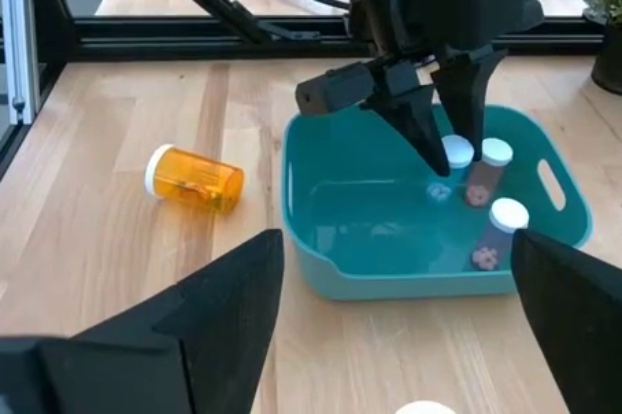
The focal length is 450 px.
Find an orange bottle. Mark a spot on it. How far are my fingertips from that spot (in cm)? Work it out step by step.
Where the fingertips would meet: pixel (397, 244), depth ≈ 10.9 cm
Orange bottle: pixel (193, 177), depth ≈ 35.0 cm
Ahead = object depth - fingertip depth = 35.0 - 10.9 = 24.1 cm
Right of the fingertips ≈ -13.7 cm
Down from the fingertips ≈ -1.2 cm
Distance = sqrt(ahead^2 + right^2 + down^2) = sqrt(24.1^2 + (-13.7)^2 + (-1.2)^2) = 27.7 cm
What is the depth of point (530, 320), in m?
0.097
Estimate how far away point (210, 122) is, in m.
0.448
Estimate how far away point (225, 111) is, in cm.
46.2
